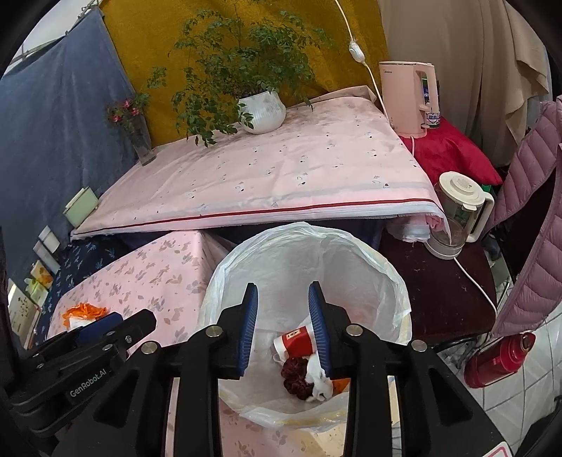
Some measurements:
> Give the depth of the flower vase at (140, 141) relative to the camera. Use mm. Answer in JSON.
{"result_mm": 927}
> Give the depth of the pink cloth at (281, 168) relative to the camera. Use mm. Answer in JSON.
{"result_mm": 436}
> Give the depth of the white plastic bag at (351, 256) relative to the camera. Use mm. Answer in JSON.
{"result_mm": 287}
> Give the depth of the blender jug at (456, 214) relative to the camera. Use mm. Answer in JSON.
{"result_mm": 449}
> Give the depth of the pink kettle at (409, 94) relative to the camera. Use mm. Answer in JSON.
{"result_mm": 447}
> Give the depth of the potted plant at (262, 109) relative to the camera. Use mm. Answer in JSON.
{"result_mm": 595}
